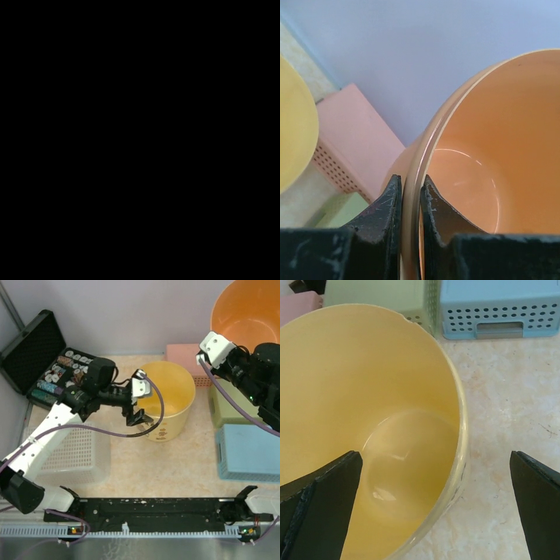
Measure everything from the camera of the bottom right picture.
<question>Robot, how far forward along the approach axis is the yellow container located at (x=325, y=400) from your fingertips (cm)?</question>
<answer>Looks like 15.7cm.</answer>
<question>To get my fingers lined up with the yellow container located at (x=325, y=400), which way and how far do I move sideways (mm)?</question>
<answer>Estimate: 140mm to the left.</answer>
